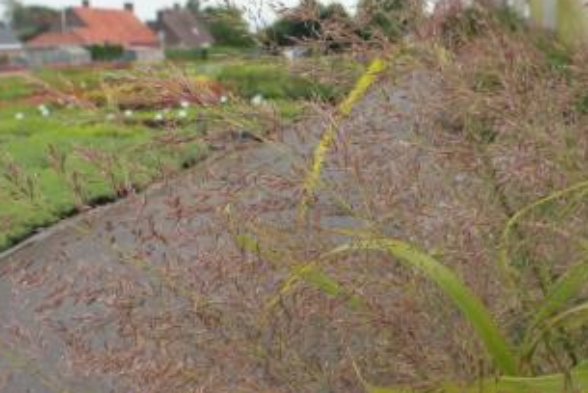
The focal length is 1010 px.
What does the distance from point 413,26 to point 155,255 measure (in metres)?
0.64

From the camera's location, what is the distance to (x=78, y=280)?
149 centimetres

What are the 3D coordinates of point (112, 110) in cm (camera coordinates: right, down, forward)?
(-28, -13, 161)

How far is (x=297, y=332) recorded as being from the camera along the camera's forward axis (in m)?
1.34

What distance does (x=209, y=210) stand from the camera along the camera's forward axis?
1.52m

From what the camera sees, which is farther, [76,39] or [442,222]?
[76,39]

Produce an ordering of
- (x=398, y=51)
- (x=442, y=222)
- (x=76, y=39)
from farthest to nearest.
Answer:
(x=76, y=39), (x=398, y=51), (x=442, y=222)

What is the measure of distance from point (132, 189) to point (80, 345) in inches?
9.6

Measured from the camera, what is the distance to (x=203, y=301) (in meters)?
1.32

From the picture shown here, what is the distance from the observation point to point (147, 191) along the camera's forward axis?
1.62m

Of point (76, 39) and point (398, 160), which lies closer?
point (398, 160)

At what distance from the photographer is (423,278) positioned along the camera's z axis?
139cm

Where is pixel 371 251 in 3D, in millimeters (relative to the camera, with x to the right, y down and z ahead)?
(109, 78, 1416)

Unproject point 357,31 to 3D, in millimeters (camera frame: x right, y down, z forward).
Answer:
(102, -262, 1612)

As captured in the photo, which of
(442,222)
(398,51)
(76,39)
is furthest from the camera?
(76,39)

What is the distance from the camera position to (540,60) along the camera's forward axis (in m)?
1.74

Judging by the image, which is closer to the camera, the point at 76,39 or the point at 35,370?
the point at 35,370

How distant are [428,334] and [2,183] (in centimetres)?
60

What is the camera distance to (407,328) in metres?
1.19

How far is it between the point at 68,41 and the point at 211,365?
81.7 metres

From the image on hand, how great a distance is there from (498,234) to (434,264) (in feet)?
1.12

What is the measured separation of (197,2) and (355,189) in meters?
0.41

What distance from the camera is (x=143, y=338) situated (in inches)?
53.5
